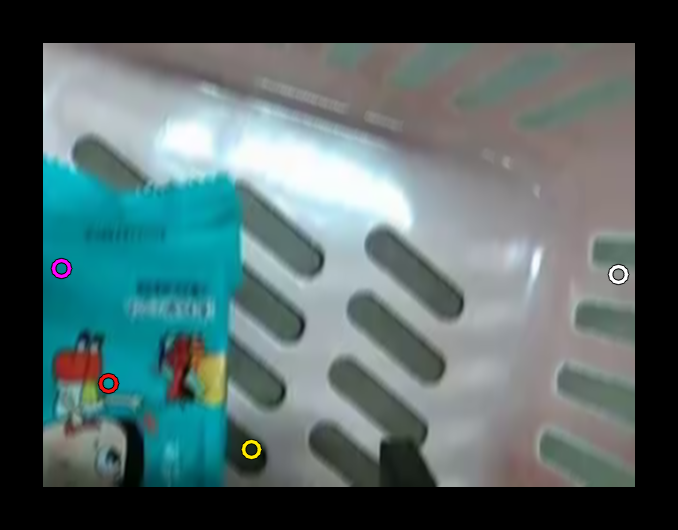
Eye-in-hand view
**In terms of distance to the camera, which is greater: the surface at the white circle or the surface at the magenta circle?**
surface at the white circle

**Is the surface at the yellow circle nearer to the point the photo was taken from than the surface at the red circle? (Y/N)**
N

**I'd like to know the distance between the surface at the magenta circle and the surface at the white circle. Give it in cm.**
13.0

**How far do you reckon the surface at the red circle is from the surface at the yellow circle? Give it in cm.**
5.4

